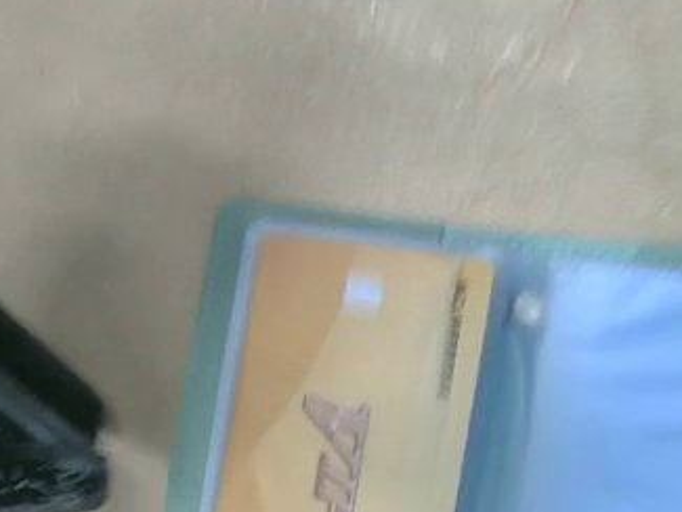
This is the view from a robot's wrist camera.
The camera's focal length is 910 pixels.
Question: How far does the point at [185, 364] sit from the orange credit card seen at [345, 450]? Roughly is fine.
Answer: 57 mm

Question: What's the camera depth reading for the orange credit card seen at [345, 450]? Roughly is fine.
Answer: 197 mm, roughly.

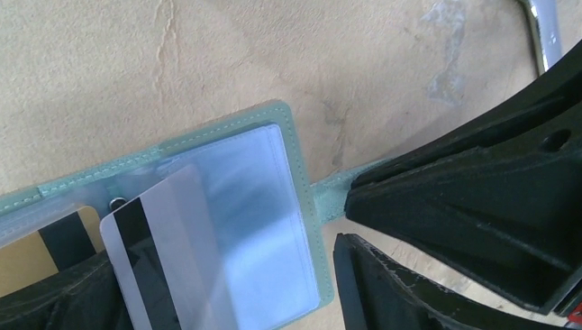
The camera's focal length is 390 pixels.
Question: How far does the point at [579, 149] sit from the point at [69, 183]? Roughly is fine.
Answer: 160 mm

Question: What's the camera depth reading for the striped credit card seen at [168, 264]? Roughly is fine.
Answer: 124 mm, roughly.

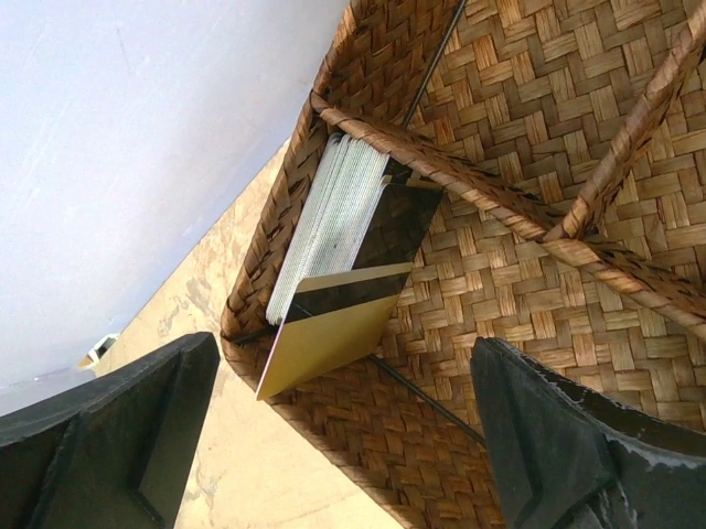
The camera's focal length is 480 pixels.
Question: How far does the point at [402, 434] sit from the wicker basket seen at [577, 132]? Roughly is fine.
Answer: 145 mm

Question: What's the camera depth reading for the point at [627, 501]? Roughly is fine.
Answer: 62 mm, roughly.

